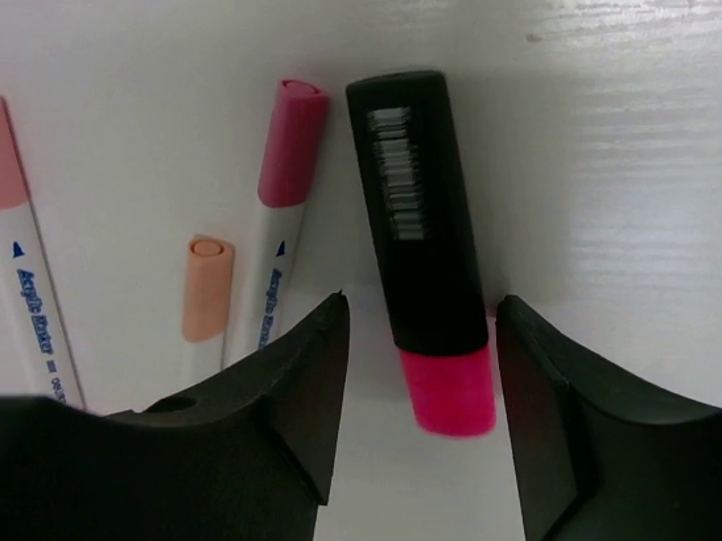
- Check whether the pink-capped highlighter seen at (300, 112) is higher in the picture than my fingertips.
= yes
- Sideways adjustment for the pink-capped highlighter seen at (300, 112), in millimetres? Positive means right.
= -28
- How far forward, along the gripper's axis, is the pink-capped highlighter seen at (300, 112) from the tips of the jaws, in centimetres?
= 2.0
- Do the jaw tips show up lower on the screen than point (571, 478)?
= no
